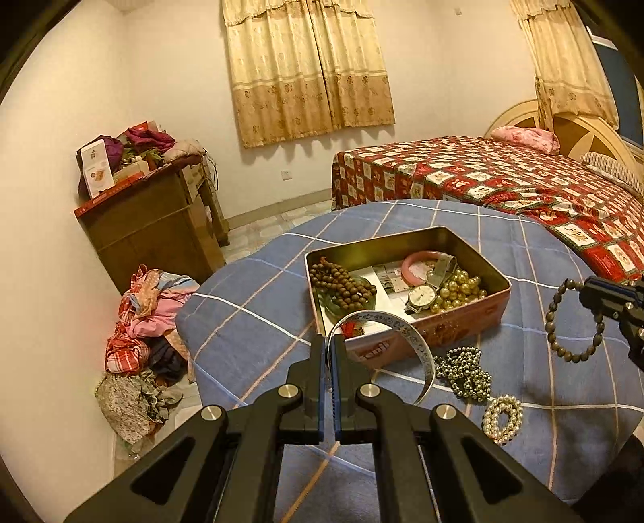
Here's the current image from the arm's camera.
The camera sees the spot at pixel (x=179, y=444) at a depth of five centimetres.
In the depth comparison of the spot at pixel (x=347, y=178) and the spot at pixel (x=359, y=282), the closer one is the spot at pixel (x=359, y=282).
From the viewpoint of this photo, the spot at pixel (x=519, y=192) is forty-eight centimetres away.
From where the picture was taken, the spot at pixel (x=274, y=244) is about forty-two centimetres away.
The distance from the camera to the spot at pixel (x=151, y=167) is ninety centimetres.
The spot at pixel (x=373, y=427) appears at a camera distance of six centimetres.
